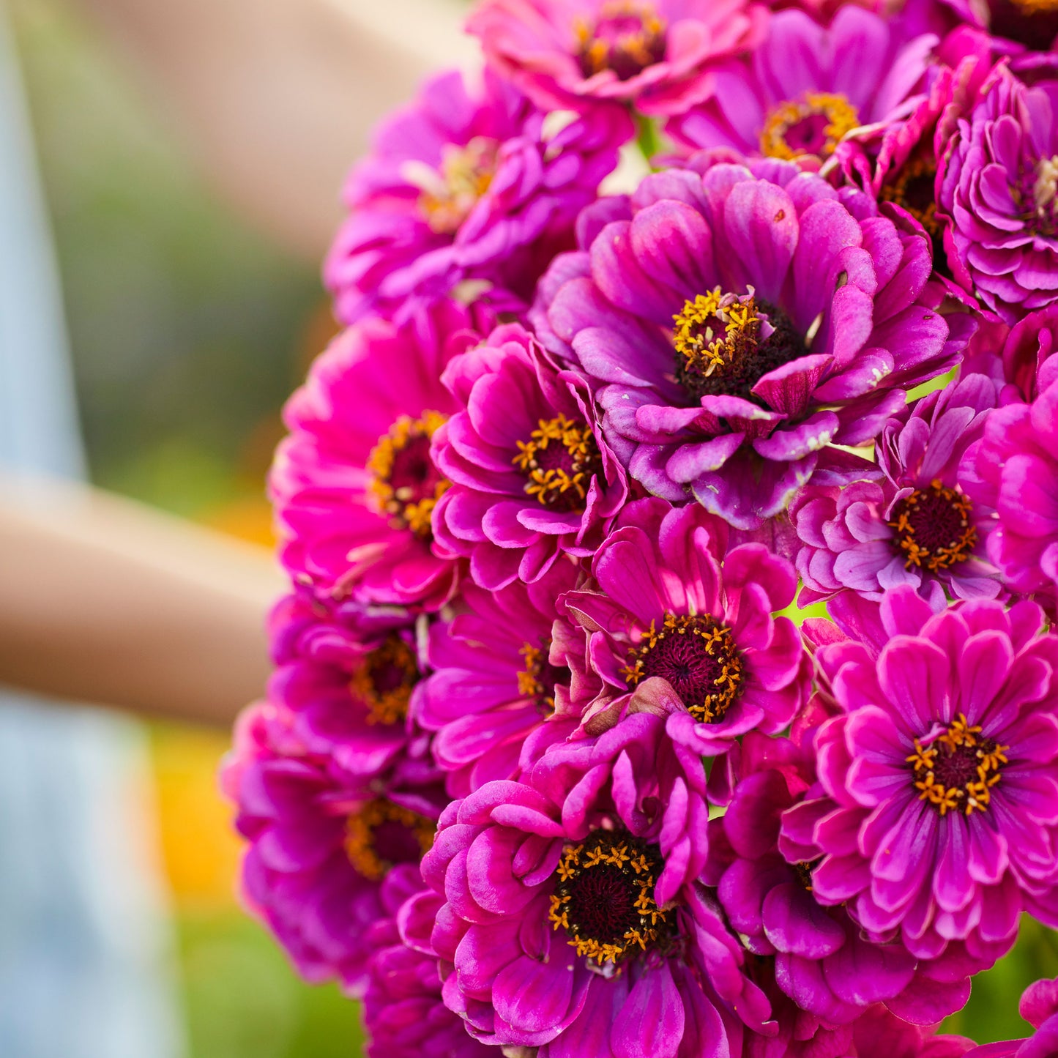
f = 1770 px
camera range to the spot at pixel (712, 630) (centimeters) = 31.1
camera depth of the purple zinnia flower seen at (747, 332) (centimeters) = 32.1
nearer the camera, the pink zinnia bloom seen at (370, 463) or the flower center disc seen at (610, 898) = flower center disc
estimated 3D distance, the pink zinnia bloom seen at (370, 463) to the spot at pixel (281, 856) (centimeters) = 8.7
